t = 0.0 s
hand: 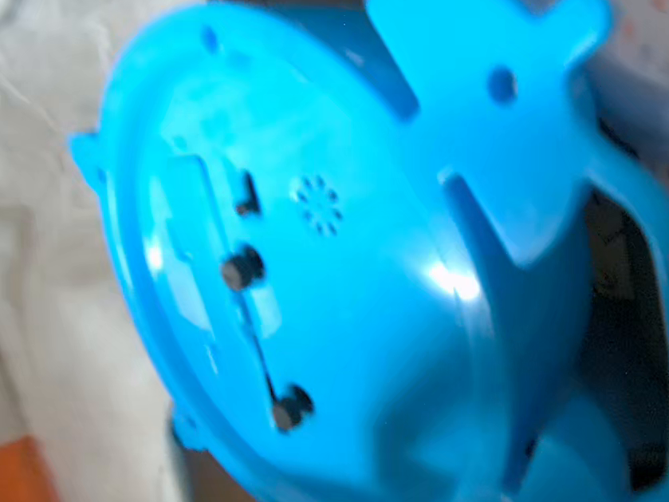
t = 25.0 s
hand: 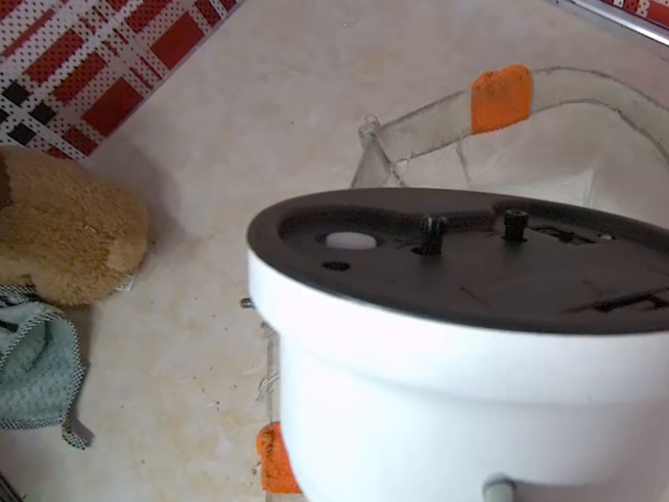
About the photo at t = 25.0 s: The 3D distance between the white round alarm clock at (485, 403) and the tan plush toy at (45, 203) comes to 0.566 meters.
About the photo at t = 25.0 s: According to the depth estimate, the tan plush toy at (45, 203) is 0.578 meters from the camera.
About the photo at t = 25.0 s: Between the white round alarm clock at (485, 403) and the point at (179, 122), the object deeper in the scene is the point at (179, 122).
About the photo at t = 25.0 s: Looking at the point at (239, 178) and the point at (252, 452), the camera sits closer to the point at (252, 452).
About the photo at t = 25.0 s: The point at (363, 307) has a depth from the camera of 0.089 meters.
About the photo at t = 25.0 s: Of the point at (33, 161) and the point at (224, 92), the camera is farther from the point at (224, 92).
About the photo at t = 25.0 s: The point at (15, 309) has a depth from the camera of 0.623 meters.
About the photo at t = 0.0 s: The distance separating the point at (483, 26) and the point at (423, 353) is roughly 0.049 meters.
